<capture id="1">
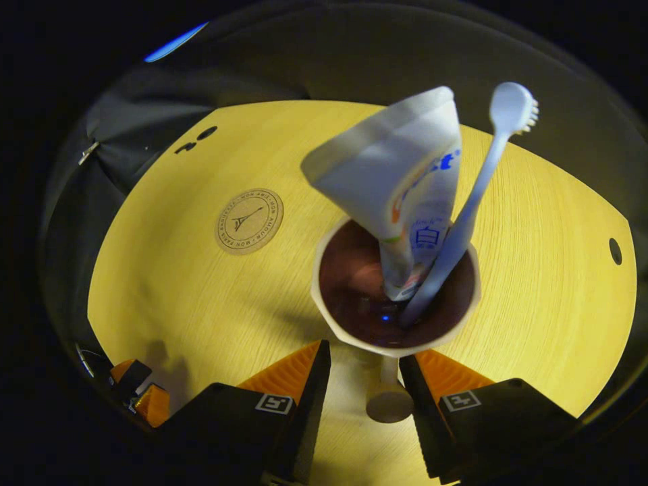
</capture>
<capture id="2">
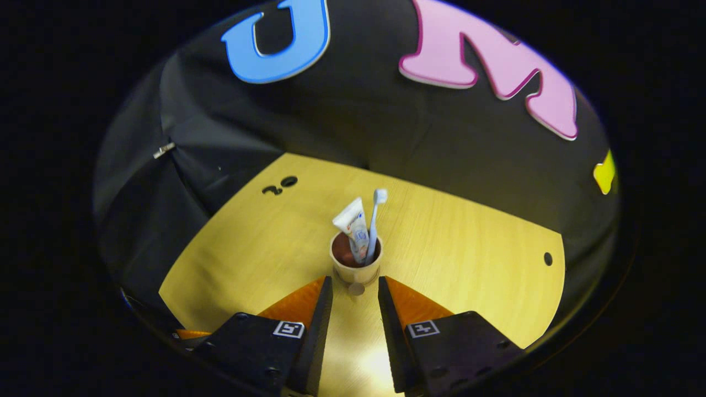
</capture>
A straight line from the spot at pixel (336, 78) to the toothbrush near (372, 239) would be 12.5 in long.
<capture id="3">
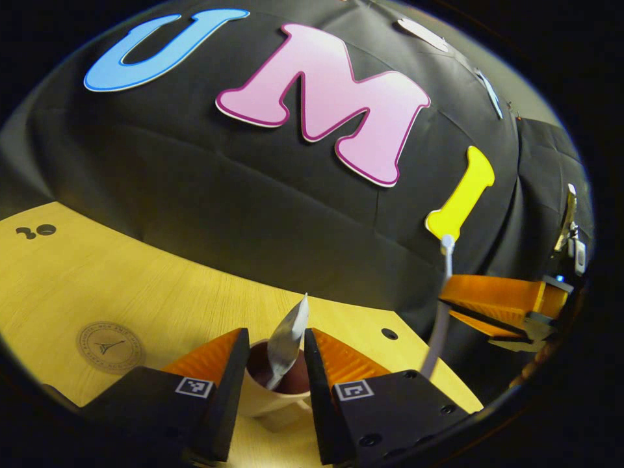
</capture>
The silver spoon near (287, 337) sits 5.3 in from the camera.
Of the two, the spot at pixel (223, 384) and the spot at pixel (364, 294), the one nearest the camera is the spot at pixel (223, 384).
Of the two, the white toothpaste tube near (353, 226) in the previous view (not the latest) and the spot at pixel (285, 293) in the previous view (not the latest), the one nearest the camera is the white toothpaste tube near (353, 226) in the previous view (not the latest).
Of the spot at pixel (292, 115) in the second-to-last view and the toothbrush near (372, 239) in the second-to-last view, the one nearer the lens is the toothbrush near (372, 239) in the second-to-last view.
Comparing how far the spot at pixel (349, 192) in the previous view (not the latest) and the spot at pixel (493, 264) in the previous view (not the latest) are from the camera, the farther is the spot at pixel (349, 192) in the previous view (not the latest).
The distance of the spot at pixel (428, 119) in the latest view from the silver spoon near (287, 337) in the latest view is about 19.8 in.
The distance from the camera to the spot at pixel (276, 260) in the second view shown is 13.0 in.
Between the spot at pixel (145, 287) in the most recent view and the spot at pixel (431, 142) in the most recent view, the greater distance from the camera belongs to the spot at pixel (431, 142) in the most recent view.
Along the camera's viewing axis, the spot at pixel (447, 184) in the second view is 15.9 in out.
